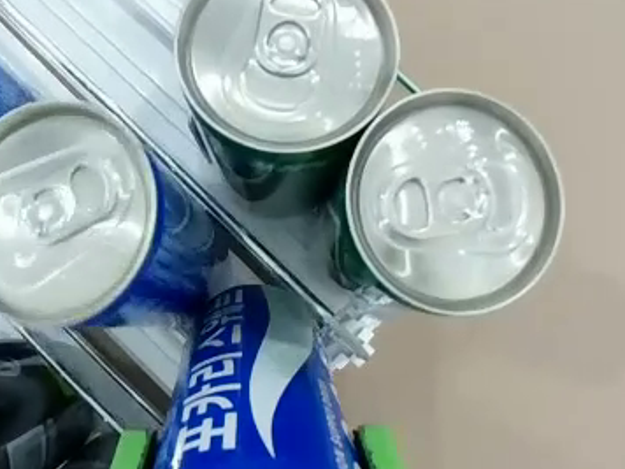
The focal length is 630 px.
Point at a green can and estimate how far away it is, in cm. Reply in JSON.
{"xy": [285, 44], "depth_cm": 14.1}
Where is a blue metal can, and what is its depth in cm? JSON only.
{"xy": [71, 230], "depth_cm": 13.0}
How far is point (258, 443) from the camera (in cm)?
11.4
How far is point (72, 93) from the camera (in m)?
0.279
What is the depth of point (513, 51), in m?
0.283
